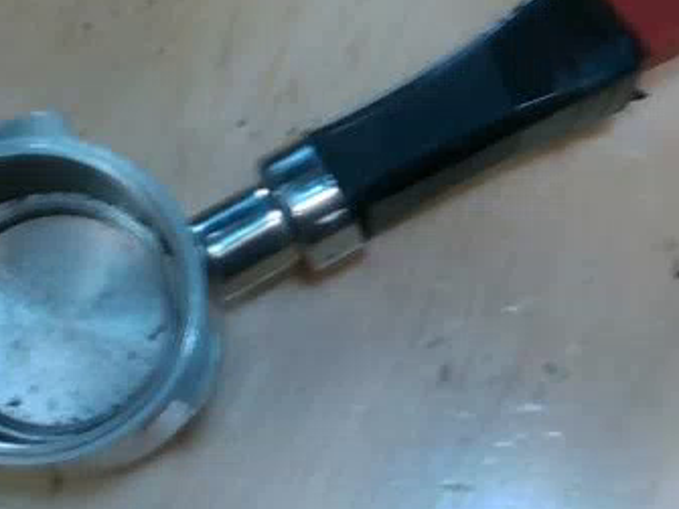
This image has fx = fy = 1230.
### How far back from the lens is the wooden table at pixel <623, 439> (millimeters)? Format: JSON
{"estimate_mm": 250}

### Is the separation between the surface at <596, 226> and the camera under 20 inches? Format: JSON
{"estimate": true}

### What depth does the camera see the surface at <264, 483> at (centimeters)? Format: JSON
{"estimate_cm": 25}

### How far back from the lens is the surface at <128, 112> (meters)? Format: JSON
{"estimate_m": 0.28}

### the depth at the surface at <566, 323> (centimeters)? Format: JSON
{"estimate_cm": 26}

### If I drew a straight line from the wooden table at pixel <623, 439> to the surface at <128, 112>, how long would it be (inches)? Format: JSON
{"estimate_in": 5}

